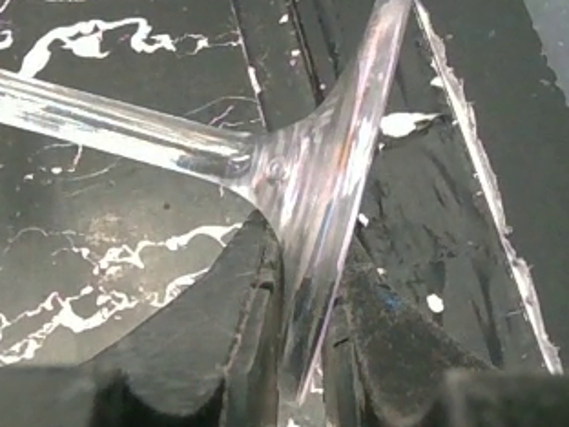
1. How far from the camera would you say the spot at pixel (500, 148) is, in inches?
14.9 inches
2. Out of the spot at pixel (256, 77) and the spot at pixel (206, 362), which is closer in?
the spot at pixel (206, 362)
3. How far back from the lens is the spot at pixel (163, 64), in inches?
15.8 inches
